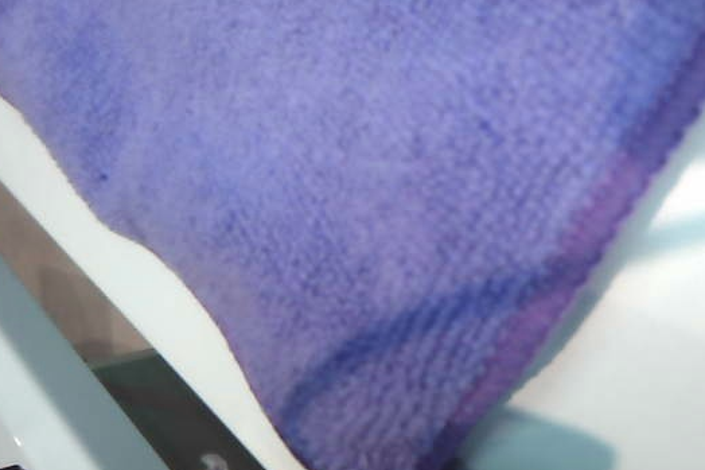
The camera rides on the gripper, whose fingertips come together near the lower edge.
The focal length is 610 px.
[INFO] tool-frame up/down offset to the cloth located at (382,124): up by 2 in
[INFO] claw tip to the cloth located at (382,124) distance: 2 in
